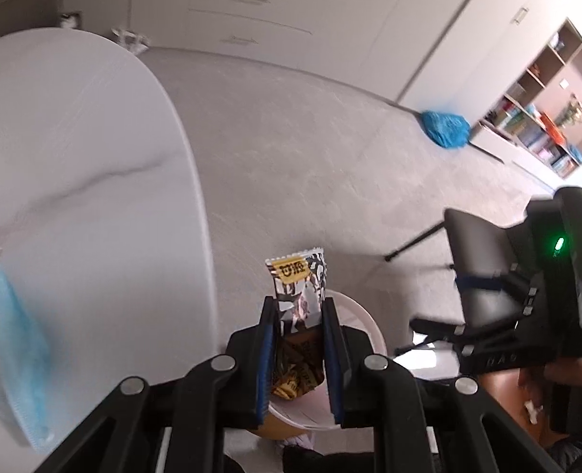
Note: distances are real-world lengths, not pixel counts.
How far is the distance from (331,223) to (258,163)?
0.428 m

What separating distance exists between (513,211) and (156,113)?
2.617m

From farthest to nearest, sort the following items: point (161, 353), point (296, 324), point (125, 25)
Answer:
point (125, 25)
point (161, 353)
point (296, 324)

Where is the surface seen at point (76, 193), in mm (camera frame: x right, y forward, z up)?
(-219, 239, 44)

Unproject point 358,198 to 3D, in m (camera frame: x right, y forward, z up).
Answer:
(0.327, 1.408, 0.188)

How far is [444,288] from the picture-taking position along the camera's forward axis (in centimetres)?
131.3

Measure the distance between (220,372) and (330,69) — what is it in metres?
2.077

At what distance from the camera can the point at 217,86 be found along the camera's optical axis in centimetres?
150.8

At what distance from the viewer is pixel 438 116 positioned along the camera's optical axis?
1938 mm

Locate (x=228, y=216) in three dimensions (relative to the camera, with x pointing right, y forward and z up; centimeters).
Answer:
(-24.6, 114.5, 7.8)

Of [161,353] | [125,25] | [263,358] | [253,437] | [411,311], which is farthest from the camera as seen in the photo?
[125,25]

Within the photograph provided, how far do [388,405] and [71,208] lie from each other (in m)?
0.303

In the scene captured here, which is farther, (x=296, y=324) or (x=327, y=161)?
(x=327, y=161)

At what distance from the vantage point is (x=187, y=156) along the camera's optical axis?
0.300m

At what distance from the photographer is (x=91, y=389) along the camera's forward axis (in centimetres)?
17.0

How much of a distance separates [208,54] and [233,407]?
210.1cm

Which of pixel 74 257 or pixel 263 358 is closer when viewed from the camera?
pixel 263 358

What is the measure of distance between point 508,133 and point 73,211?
3.098 meters

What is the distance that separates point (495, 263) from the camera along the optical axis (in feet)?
2.788

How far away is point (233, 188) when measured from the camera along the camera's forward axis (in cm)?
121.6

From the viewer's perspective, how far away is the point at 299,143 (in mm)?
1466

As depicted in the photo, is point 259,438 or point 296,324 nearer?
point 296,324

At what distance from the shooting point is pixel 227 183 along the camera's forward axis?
3.998 ft
